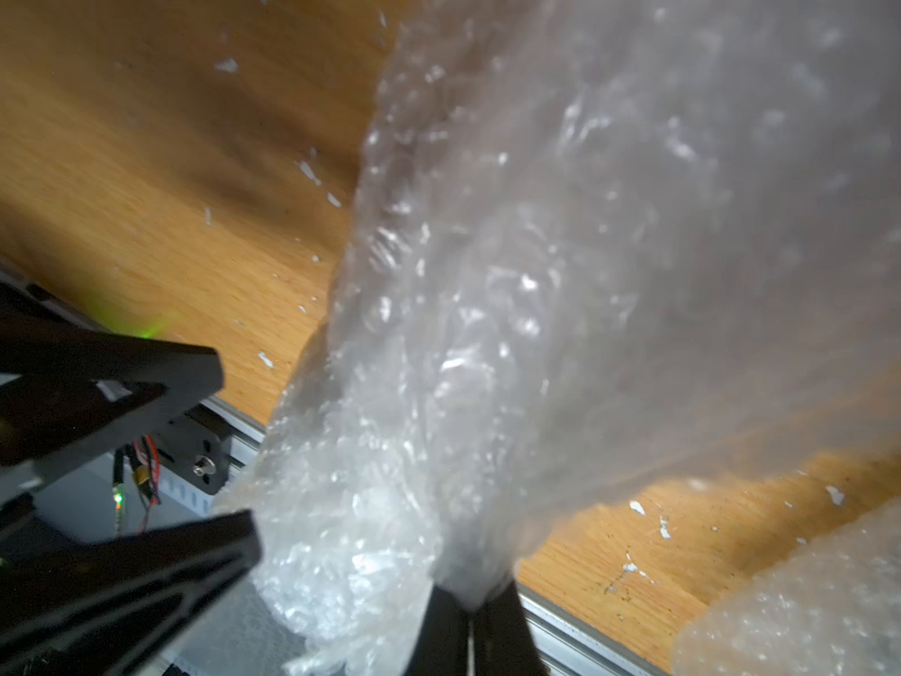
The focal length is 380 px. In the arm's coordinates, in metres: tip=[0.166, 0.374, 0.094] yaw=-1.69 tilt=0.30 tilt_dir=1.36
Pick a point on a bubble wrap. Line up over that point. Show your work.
Bubble wrap: pixel (878, 599)
Spot straight below the gripper: (519, 373)
Error right in the image ≈ 0.121 m
Error up in the image ≈ -0.032 m
Image right, in the arm's axes = (cos(yaw), sin(yaw)) = (cos(-1.69), sin(-1.69)) = (-0.119, -0.993)
Image up, in the arm's axes = (-sin(yaw), cos(yaw)) = (0.993, -0.119)
Move = error right · image right + error up · image up = 0.121 · (-0.119, -0.993) + (-0.032) · (0.993, -0.119) = (-0.046, -0.116) m
New position = tip + move = (0.166, 0.374) + (-0.046, -0.116) = (0.120, 0.258) m
Length of the move = √((-0.046)² + (-0.116)²) = 0.125 m
Lined up to begin with (within 0.02 m)? 0.125 ≥ 0.02, so no
